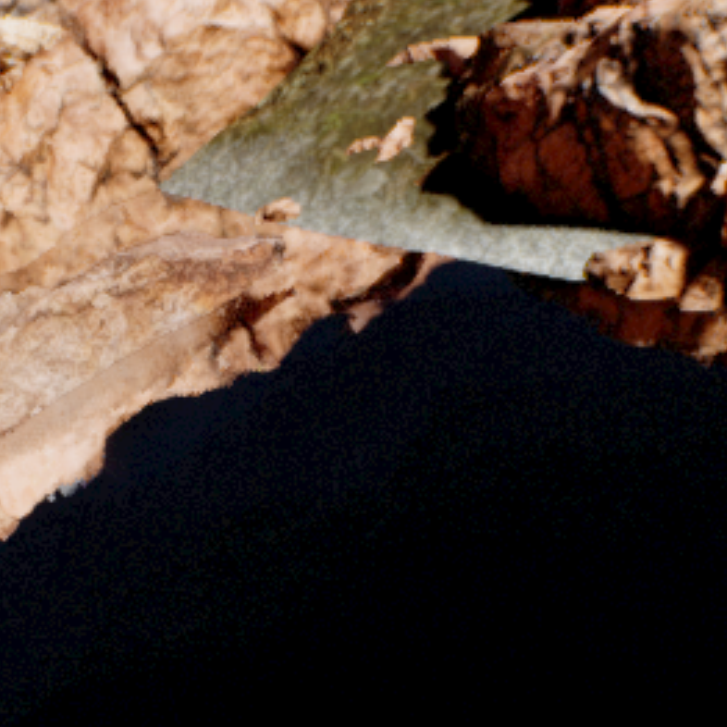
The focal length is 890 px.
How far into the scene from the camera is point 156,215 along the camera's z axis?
3333 centimetres

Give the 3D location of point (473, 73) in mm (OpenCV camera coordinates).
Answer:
(2769, -8115, 27855)

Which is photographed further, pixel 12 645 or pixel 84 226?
pixel 84 226

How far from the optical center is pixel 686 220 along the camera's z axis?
21.3 m

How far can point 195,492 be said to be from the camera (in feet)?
59.1

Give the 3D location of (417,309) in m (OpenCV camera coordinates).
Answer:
(1.09, -1.18, 22.44)

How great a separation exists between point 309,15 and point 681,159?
67.2ft

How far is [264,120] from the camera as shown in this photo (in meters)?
34.9

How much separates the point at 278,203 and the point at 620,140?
11.6 metres

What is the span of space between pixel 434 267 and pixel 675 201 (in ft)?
18.2

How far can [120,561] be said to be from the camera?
54.3 feet

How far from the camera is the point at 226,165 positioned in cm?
3416

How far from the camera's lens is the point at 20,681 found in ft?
46.7

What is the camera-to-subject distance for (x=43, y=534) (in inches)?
701

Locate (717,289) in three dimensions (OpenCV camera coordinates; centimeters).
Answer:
(665, -127, 1962)

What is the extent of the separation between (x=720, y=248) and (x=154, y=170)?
23107mm

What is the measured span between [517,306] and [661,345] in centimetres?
355

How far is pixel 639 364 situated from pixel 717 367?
1292 mm

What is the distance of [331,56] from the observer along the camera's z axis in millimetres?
35871
